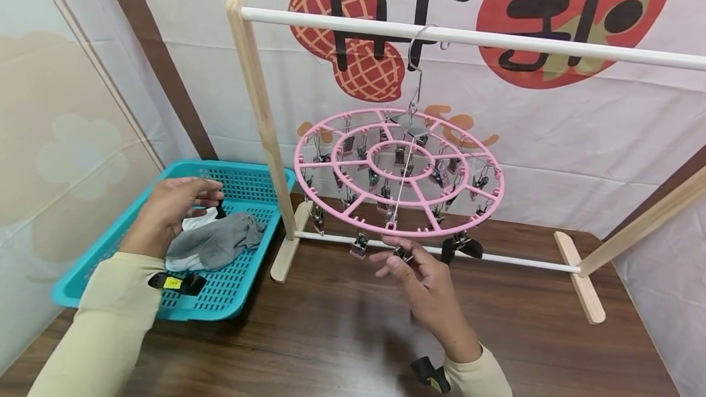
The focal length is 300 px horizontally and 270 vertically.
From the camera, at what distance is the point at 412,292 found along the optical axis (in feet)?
1.078

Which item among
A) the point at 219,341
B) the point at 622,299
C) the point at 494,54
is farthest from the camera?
the point at 622,299

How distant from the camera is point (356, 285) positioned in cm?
57.4

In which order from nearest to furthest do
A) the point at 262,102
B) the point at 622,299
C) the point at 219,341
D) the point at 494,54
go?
the point at 262,102, the point at 494,54, the point at 219,341, the point at 622,299

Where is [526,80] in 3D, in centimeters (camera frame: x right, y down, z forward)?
(27.6, -20.8, 46.3)

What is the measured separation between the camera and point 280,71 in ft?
1.674

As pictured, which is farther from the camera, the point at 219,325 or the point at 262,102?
the point at 219,325

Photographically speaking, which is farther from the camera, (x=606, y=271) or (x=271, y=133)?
(x=606, y=271)

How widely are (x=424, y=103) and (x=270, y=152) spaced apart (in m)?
0.284

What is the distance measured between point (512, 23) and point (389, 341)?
57.1 cm

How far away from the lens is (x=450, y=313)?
32.2 centimetres

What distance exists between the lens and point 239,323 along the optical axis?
520 millimetres

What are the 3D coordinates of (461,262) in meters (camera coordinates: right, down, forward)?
(0.235, 0.155, 0.644)

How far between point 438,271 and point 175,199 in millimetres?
333

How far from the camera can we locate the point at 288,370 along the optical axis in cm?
46.6

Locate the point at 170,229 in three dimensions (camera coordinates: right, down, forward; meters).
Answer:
(-0.228, 0.044, 0.399)

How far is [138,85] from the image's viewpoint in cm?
57.7

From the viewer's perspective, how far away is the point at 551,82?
0.460 meters

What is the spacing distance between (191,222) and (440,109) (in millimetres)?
534

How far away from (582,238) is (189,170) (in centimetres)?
89.1

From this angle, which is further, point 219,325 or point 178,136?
point 178,136

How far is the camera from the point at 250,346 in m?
0.494

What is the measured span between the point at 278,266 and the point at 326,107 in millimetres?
342
